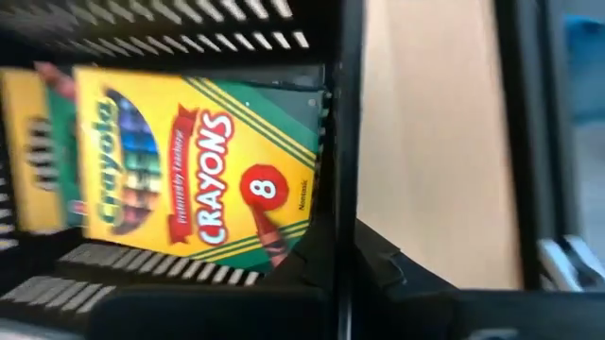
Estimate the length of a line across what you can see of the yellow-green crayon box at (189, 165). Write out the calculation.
Actual size ≈ 7.4 cm
Endpoints: (180, 255), (199, 78)
Size in the image = √((199 - 180)² + (255 - 78)²) = 178 px
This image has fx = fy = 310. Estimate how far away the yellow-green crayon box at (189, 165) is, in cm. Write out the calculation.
Distance from the camera = focal length · actual size / size in the image = 310 · 7.4 / 178 = 12.9 cm
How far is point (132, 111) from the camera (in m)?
0.125
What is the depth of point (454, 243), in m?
0.152
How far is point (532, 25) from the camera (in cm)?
14.0
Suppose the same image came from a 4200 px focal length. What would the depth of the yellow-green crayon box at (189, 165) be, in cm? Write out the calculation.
Distance from the camera = focal length · actual size / size in the image = 4200 · 7.4 / 178 = 174.6 cm
